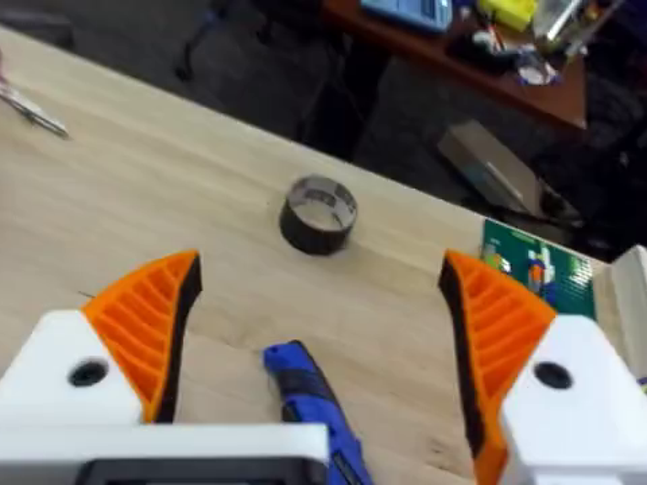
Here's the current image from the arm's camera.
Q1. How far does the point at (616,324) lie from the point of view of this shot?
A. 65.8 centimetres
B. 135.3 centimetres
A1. A

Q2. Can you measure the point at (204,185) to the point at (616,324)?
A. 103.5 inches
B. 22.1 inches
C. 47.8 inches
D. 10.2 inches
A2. B

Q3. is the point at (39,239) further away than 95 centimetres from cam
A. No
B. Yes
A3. A

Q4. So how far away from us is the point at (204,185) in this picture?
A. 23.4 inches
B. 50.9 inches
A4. A

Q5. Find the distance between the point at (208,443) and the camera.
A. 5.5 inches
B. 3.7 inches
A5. B

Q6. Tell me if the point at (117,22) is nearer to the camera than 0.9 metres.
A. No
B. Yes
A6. A

